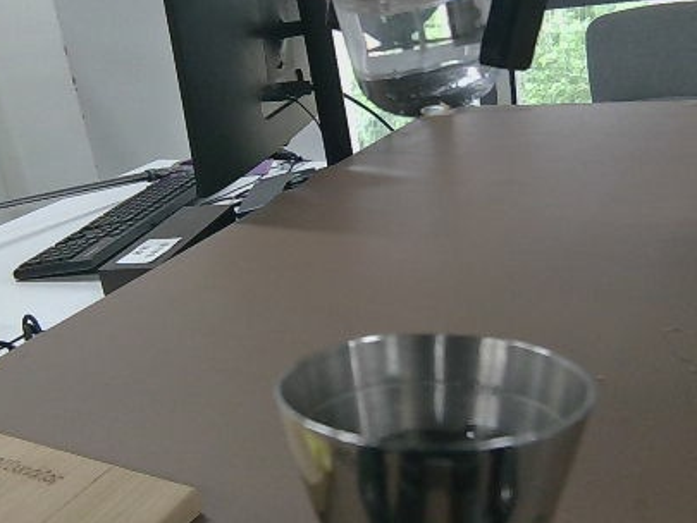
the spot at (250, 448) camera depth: 50.4 cm
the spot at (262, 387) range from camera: 57.3 cm
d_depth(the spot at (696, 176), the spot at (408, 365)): 64.7 cm
